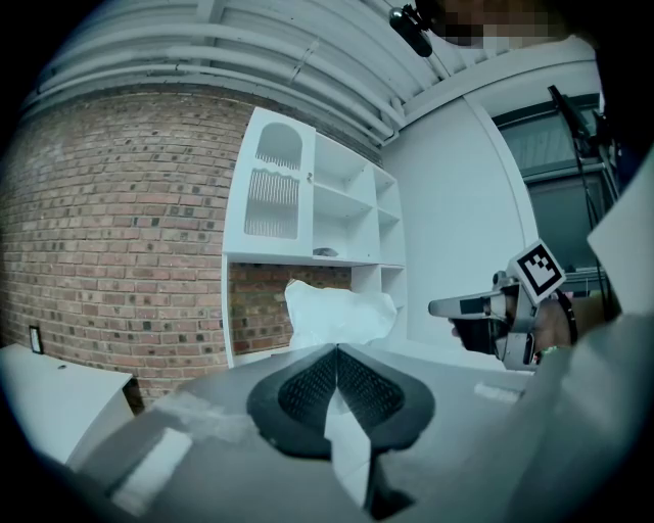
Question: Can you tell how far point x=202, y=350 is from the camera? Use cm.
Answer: ~54.3cm

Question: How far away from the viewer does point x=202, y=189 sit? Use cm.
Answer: ~59.8cm

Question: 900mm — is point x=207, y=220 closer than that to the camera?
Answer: Yes

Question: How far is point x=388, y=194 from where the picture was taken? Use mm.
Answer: ~1044mm

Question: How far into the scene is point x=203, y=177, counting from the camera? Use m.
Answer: ~0.597m

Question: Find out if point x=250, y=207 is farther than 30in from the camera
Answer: No

